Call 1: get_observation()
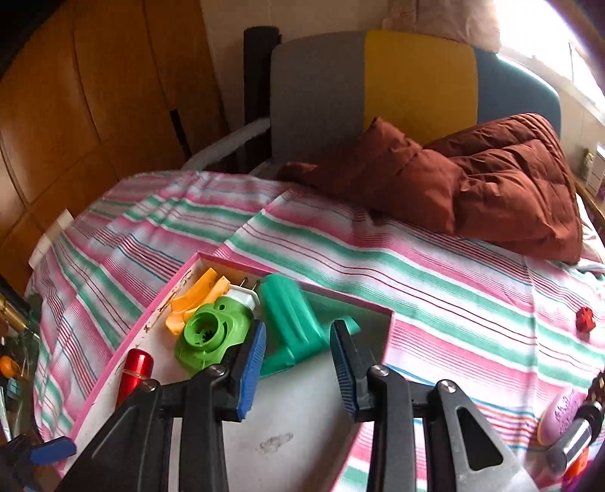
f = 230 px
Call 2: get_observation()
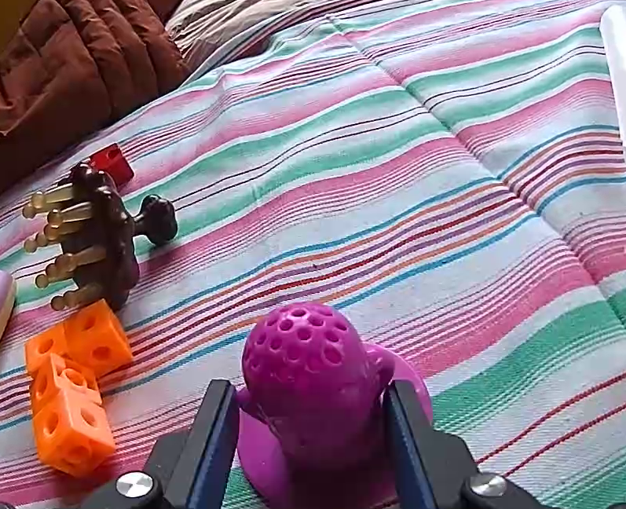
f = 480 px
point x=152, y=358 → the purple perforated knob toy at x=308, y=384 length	9.1 centimetres
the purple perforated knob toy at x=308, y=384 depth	10.3 centimetres
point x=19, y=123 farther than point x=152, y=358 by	16.0 centimetres
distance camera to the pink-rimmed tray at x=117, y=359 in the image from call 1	14.3 centimetres
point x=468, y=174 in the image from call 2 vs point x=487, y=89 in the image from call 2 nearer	point x=468, y=174 in the image from call 2
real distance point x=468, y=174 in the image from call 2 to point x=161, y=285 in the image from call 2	13.9 centimetres
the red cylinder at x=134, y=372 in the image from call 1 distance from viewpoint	13.6 centimetres
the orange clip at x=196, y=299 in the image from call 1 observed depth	18.2 centimetres
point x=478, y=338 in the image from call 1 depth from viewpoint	14.8 centimetres
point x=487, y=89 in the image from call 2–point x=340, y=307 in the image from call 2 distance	16.0 centimetres
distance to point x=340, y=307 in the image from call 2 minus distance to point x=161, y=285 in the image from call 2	-3.8 centimetres
